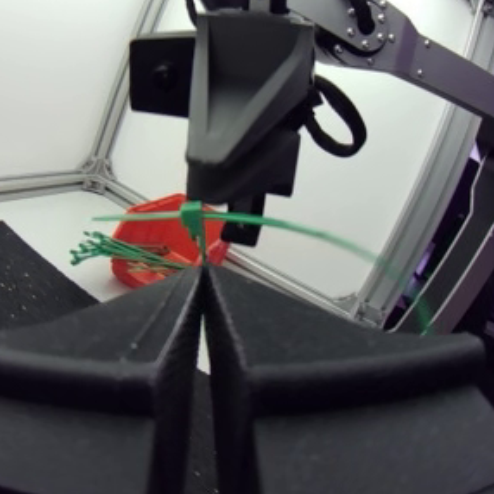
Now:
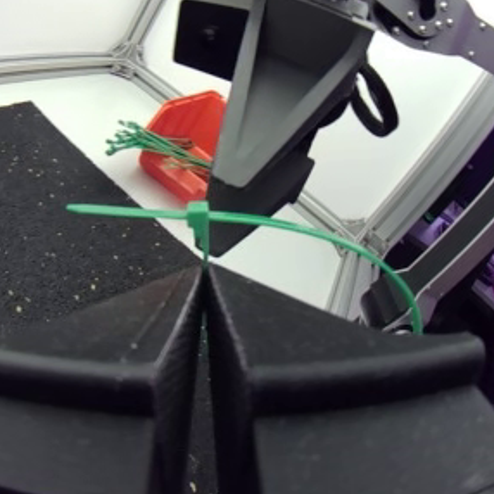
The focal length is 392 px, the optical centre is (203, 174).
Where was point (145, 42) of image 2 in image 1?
[113, 154]
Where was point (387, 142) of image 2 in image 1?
[362, 211]
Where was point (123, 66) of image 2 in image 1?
[94, 181]
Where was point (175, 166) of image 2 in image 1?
[143, 270]
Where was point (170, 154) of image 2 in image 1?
[139, 259]
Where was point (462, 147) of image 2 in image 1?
[437, 197]
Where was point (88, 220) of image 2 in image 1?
hidden
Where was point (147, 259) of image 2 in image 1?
hidden
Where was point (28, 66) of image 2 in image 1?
out of view
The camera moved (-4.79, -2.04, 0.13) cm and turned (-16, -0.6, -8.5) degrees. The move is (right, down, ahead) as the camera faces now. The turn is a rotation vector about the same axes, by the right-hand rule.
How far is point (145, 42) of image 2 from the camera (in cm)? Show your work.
Match in image 1: (113, 154)
Lens distortion: too large to triangulate
Depth by eye ≈ 93.1 cm
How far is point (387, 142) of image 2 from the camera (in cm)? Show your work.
Match in image 1: (362, 211)
Lens distortion: too large to triangulate
Depth by eye ≈ 74.5 cm
